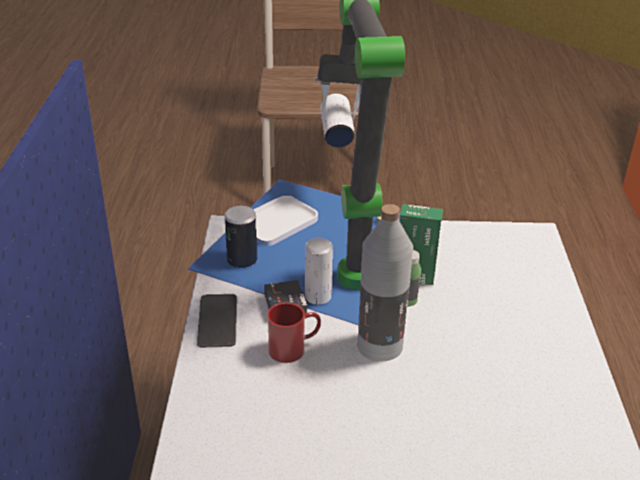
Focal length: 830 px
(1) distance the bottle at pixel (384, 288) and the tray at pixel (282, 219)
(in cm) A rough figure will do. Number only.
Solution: 53
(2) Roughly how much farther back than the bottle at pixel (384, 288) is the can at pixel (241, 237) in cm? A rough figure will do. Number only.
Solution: 27
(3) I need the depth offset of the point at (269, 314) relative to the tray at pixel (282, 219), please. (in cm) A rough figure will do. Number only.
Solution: -39
